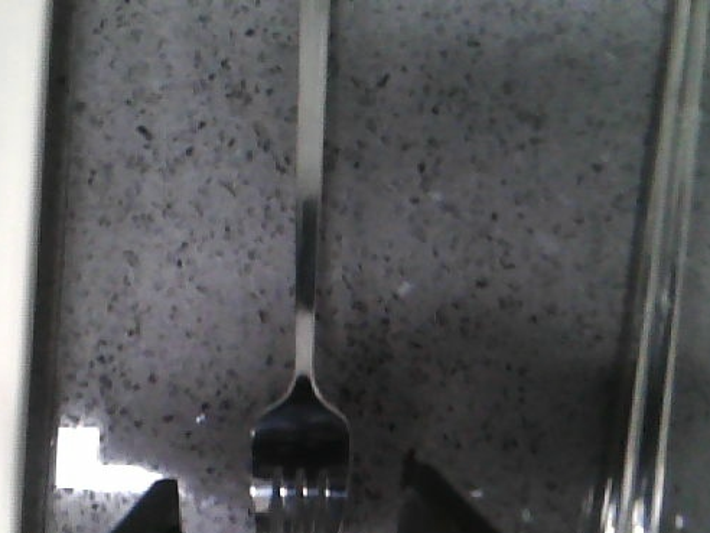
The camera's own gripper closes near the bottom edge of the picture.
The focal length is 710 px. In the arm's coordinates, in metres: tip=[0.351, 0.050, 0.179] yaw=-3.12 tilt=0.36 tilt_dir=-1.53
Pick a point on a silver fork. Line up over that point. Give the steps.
Silver fork: at (299, 490)
Where the gripper would land: (298, 463)
Error right in the picture ≈ 0.000 m
Error up in the picture ≈ -0.007 m
Picture right, in the arm's axes = (cos(yaw), sin(yaw)) = (cos(-3.12), sin(-3.12)) = (-1.000, -0.022)
Picture up, in the arm's axes = (-sin(yaw), cos(yaw)) = (0.022, -1.000)
Move = error right · picture right + error up · picture up = 0.000 · (-1.000, -0.022) + (-0.007) · (0.022, -1.000) = (0.000, 0.007) m
Target = tip + move = (0.351, 0.050) + (0.000, 0.007) = (0.351, 0.057) m
Length of the move = √(0.000² + 0.007²) = 0.007 m
Already lined up (within 0.02 m)? 0.007 < 0.02, so yes
